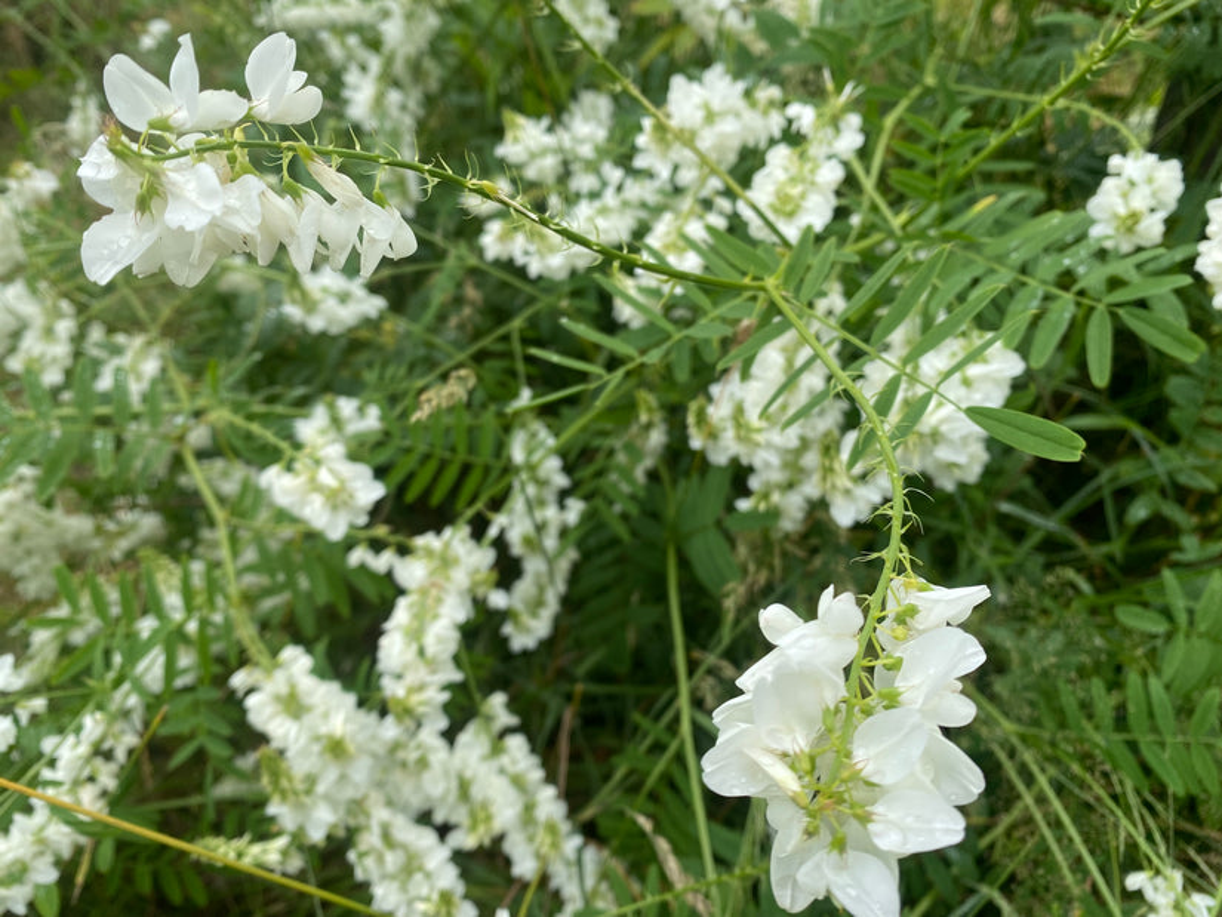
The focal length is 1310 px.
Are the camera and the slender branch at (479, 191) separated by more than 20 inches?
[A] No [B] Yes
A
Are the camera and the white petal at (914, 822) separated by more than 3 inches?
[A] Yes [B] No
A
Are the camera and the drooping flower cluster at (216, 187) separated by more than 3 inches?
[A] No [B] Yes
B
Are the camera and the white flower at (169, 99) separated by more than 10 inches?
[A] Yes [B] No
B
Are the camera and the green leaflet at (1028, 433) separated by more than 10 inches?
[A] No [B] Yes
A
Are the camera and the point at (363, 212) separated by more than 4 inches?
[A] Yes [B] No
A
